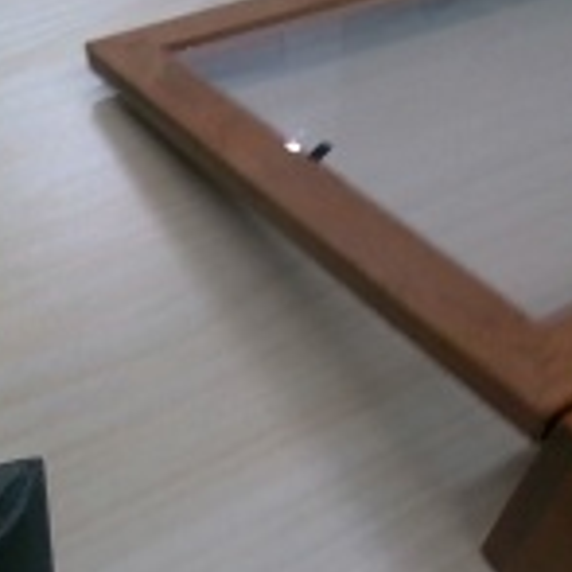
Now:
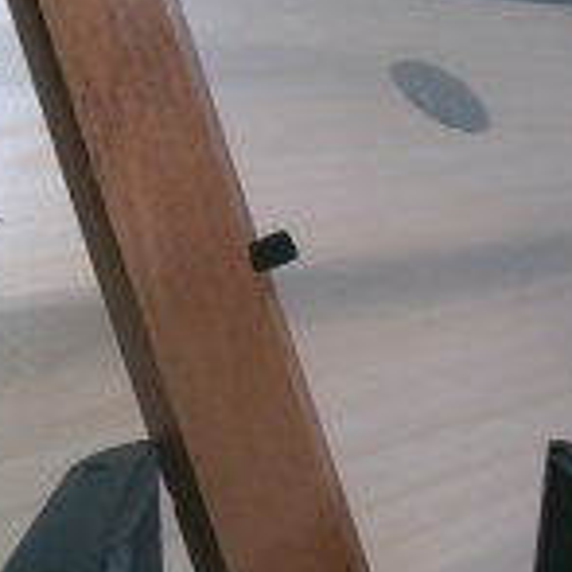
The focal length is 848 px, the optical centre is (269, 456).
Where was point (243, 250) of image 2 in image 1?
moved
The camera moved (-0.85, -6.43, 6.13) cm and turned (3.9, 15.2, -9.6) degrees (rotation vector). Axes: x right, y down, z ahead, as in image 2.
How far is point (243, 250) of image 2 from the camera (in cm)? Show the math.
In image 1: it moved, so can't triangulate
Estimated depth ≈ 9.8 cm
